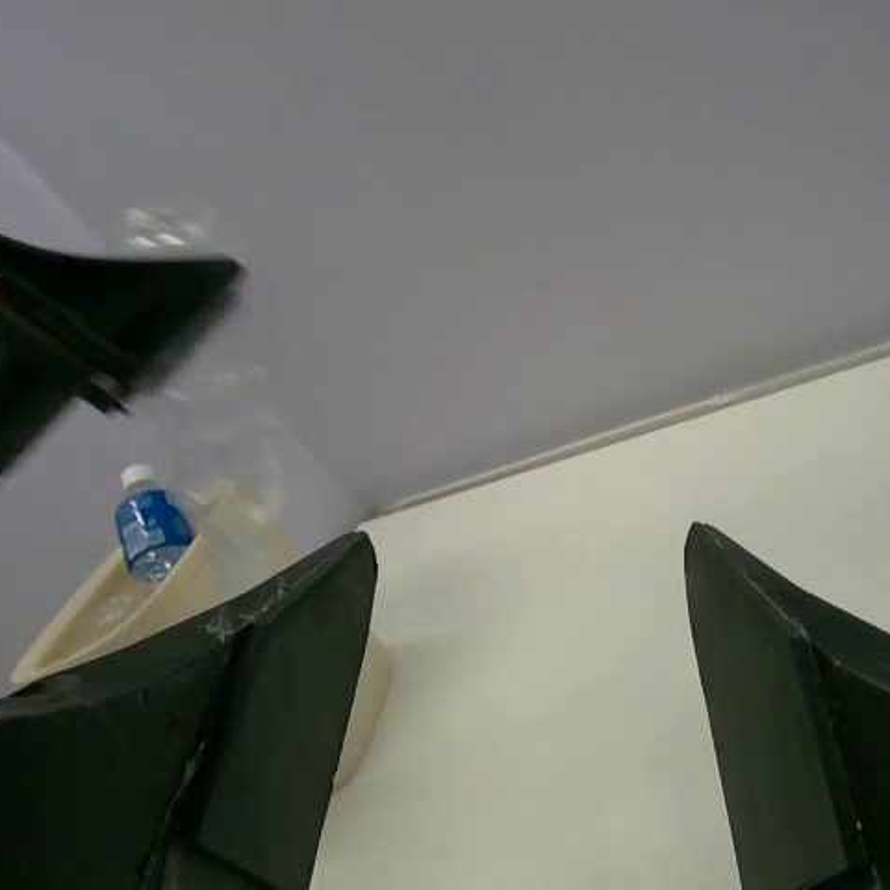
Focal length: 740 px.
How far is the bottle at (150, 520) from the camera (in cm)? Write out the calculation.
Real size: about 5.5 cm
Endpoints: (120, 536), (176, 508)
Size in the image = sqrt((176 - 120)^2 + (536 - 508)^2) = 63 px
Distance from the camera = focal length * real size / size in the image = 740 * 5.5 / 63 = 64.6 cm
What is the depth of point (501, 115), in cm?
72.0
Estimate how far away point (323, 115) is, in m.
0.777
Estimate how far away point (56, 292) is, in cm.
32.6
